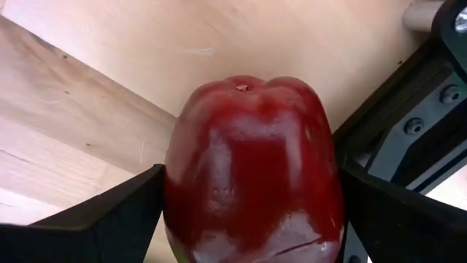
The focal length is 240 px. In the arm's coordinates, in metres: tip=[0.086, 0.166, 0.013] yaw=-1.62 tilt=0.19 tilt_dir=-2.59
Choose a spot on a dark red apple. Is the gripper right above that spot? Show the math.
Dark red apple: pixel (252, 171)
Going straight down, the gripper lands at: (254, 173)
Error right in the image ~ -0.007 m
Error up in the image ~ 0.023 m
Image right, in the arm's axes = (cos(yaw), sin(yaw)) = (cos(-1.62), sin(-1.62)) = (-0.049, -0.999)
Image up, in the arm's axes = (-sin(yaw), cos(yaw)) = (0.999, -0.049)
Move = error right * image right + error up * image up = -0.007 * (-0.049, -0.999) + 0.023 * (0.999, -0.049) = (0.023, 0.006) m
Goal = tip + move = (0.086, 0.166) + (0.023, 0.006) = (0.109, 0.172) m
Distance to move = sqrt(0.023**2 + 0.006**2) = 0.024 m
Lined up (within 0.02 m)? 0.024 >= 0.02, so no
